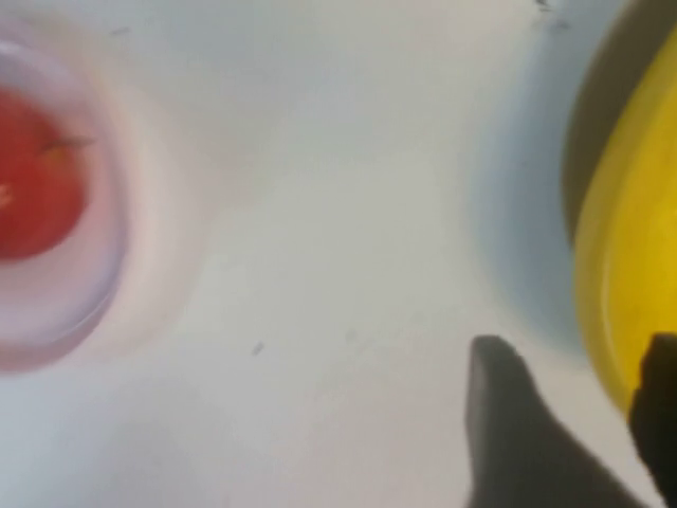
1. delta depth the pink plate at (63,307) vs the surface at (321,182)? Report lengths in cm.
Just about 4.4 cm.
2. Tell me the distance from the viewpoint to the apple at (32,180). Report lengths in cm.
Roughly 29.4 cm from the viewpoint.
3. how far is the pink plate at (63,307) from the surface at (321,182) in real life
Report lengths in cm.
Estimated: 14.5 cm.
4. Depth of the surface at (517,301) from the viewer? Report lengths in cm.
Maybe 25.6 cm.
